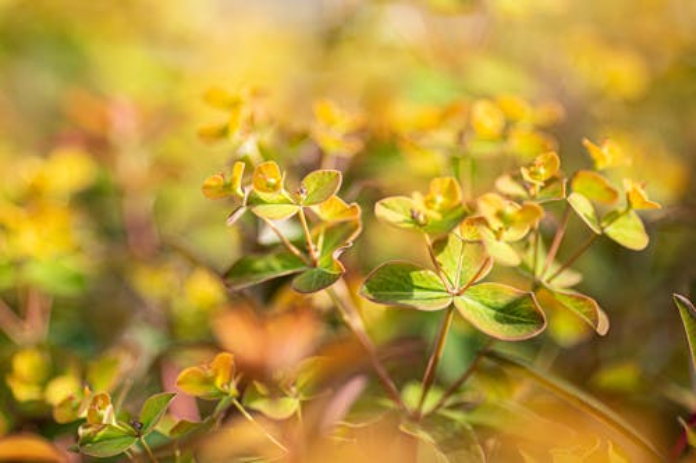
* **the yellow-green leaf at (501, 312) actual length (inches):** 0.7
* **object length the rosette of leaves at (458, 289) (inches):** 1.3
